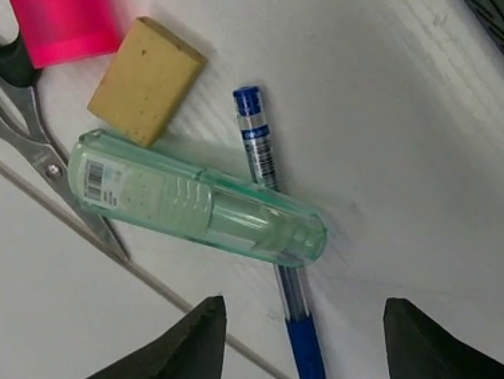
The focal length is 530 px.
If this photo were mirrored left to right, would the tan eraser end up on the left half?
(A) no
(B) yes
(A) no
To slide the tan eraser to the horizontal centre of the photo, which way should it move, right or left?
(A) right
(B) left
(A) right
